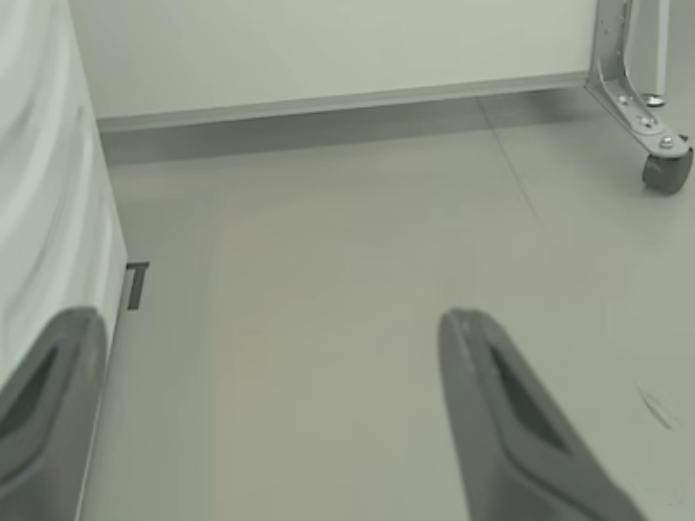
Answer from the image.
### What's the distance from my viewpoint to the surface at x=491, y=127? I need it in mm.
Looks like 1107 millimeters.

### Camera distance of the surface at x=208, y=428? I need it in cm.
I'd say 68.7 centimeters.

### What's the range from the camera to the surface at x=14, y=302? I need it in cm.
50.2 centimeters, roughly.

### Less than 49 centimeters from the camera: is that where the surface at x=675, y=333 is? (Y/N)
N

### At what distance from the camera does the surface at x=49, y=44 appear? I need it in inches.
The surface at x=49, y=44 sits about 25.6 inches away.

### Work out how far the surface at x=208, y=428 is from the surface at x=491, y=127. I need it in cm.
I get 59.7 centimeters.

